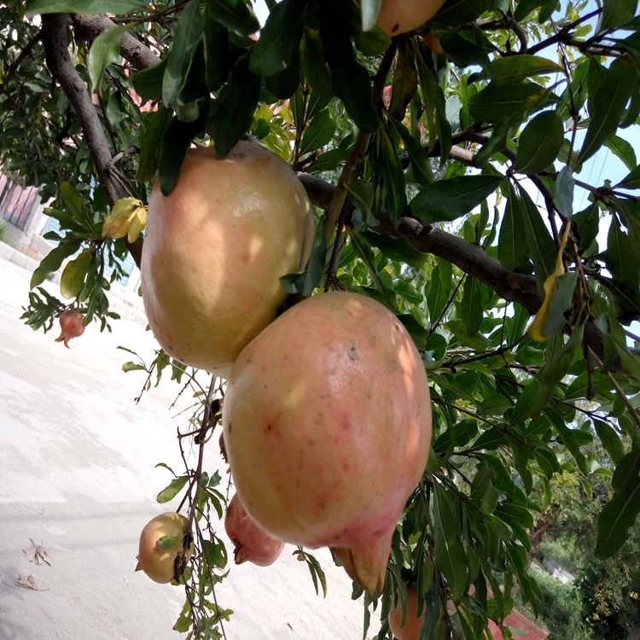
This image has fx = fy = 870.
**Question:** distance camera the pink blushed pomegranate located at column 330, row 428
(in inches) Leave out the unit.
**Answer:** 13

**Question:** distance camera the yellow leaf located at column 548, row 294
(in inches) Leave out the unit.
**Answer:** 15

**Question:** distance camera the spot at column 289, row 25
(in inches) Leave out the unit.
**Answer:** 15

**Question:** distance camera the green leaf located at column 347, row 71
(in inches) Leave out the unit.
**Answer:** 16

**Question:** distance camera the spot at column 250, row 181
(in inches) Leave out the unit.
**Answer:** 16

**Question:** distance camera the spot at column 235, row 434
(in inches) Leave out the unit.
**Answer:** 14

